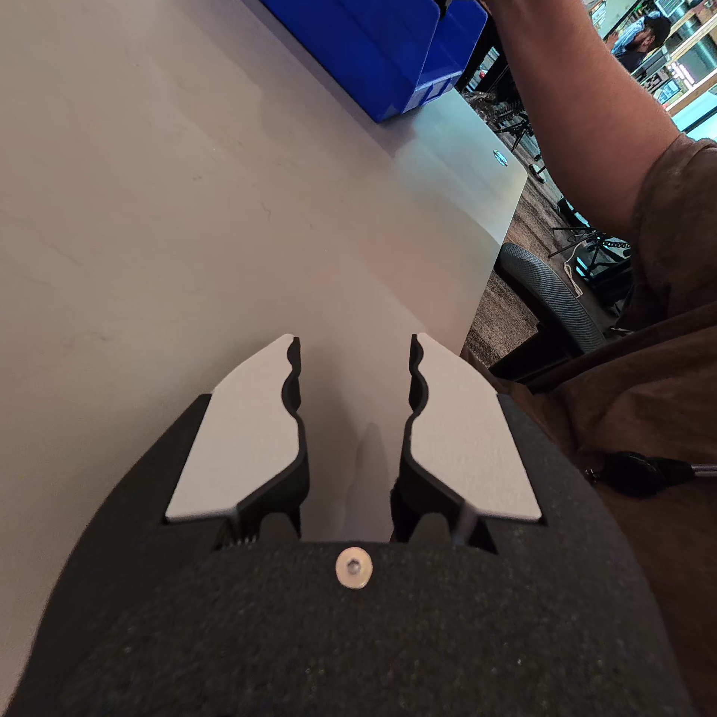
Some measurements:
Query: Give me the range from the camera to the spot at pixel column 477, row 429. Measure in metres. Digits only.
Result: 0.079
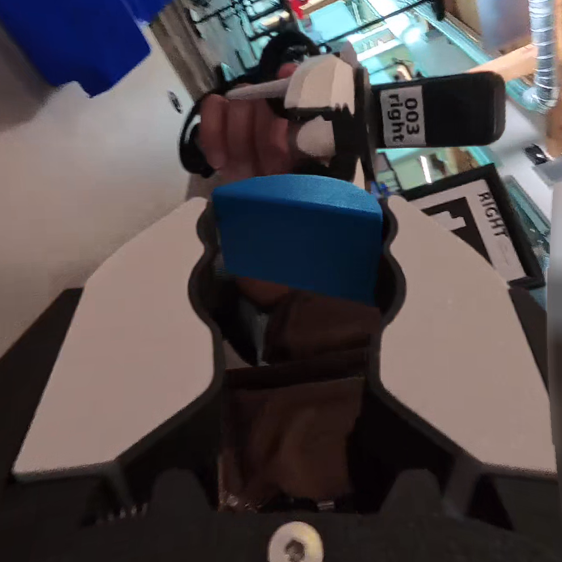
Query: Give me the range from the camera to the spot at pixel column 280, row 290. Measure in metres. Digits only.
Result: 0.585
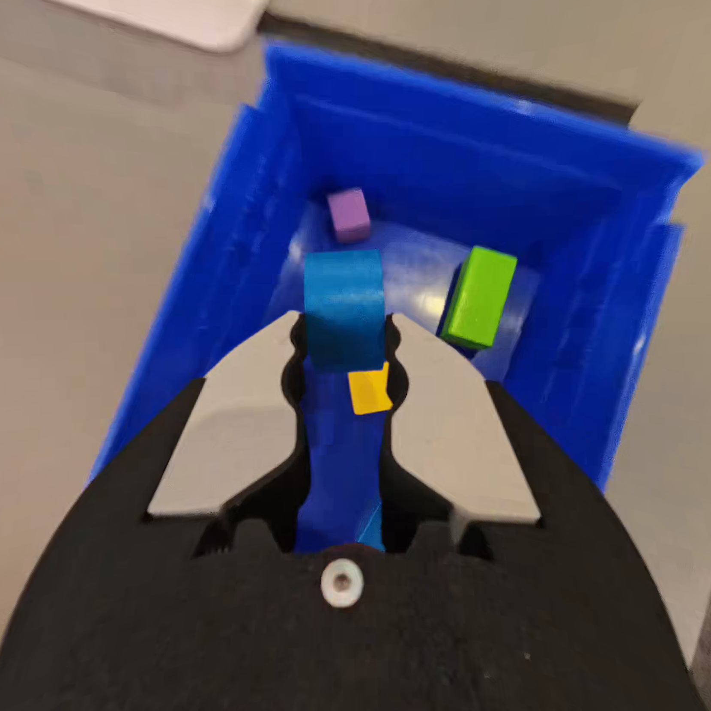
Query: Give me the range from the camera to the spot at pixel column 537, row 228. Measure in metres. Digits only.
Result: 0.230
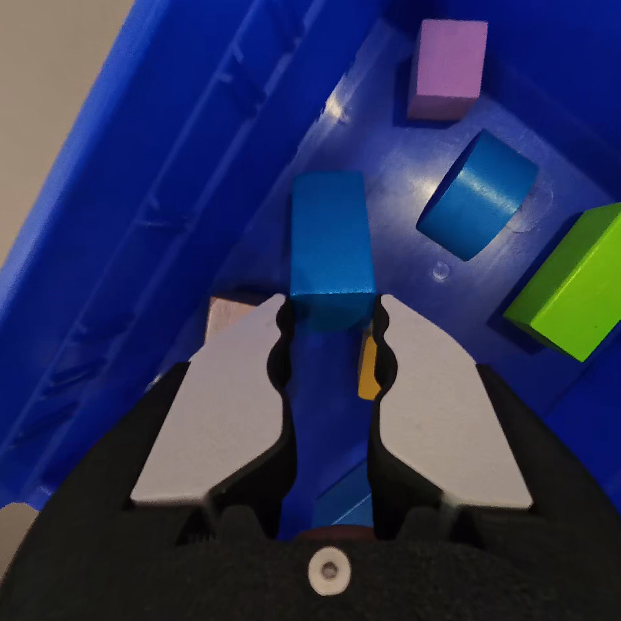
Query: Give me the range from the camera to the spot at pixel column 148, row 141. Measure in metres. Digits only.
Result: 0.094
